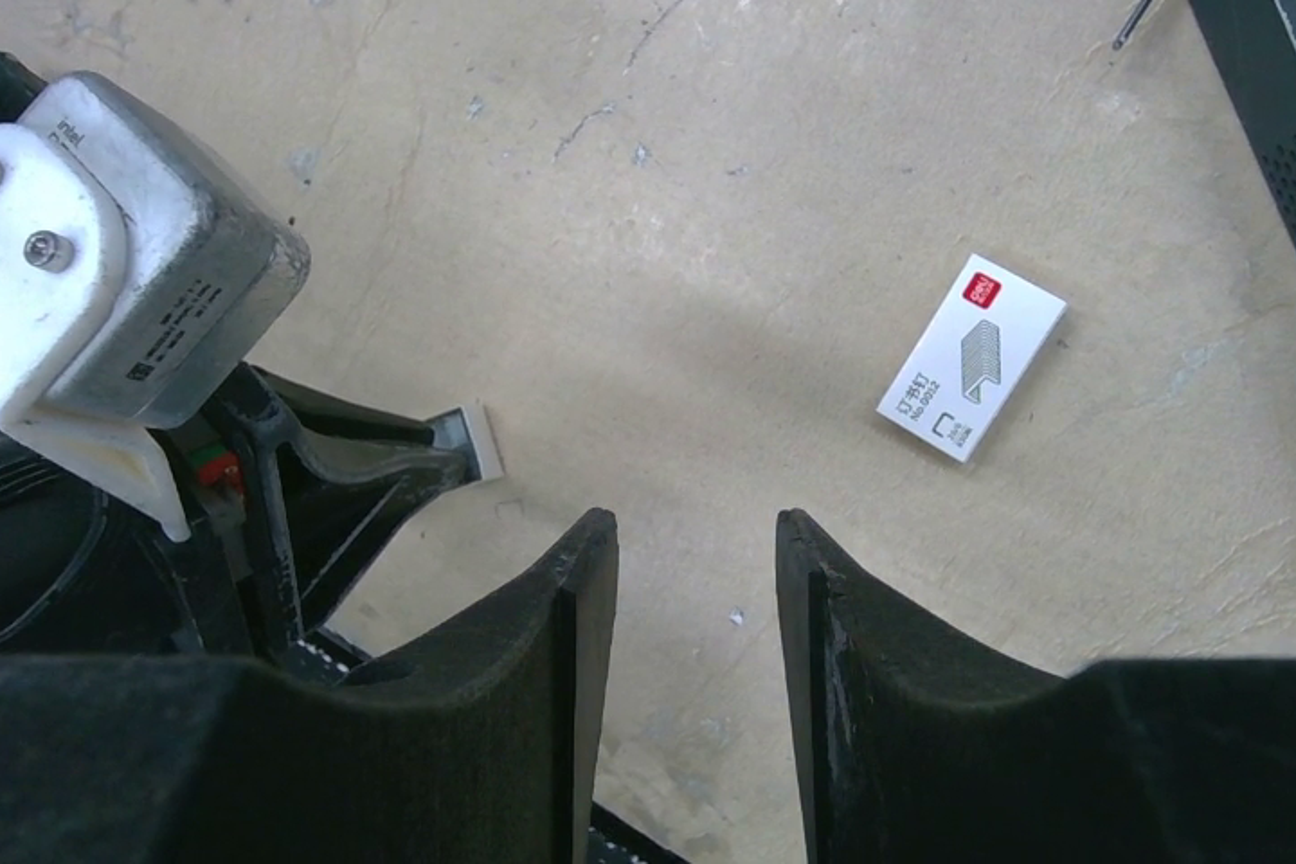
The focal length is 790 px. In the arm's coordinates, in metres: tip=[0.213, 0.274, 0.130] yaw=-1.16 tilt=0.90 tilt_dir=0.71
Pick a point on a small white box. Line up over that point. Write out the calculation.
Small white box: at (999, 314)
Going straight down, the gripper lands at: (823, 472)
Offset right in the picture ≈ 0.055 m
Offset up in the picture ≈ 0.048 m
Picture right, in the arm's axes = (cos(yaw), sin(yaw)) = (cos(-1.16), sin(-1.16)) = (0.399, -0.917)
Picture up, in the arm's axes = (-sin(yaw), cos(yaw)) = (0.917, 0.399)
Move = offset right · picture right + offset up · picture up = 0.055 · (0.399, -0.917) + 0.048 · (0.917, 0.399) = (0.066, -0.031) m
Target = tip + move = (0.213, 0.274) + (0.066, -0.031) = (0.279, 0.243) m
Distance to move = √(0.066² + (-0.031)²) = 0.073 m
Lined up already (within 0.02 m)? 0.073 ≥ 0.02, so no
